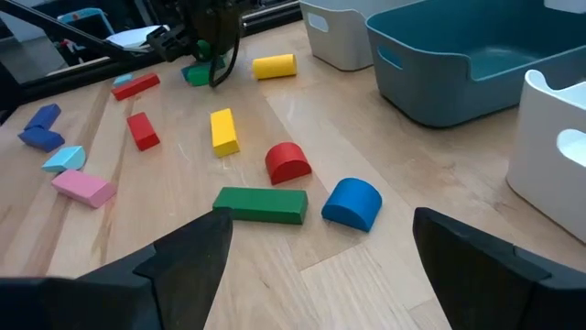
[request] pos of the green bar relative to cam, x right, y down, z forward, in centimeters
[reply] [-2.6, 2.9, 23.0]
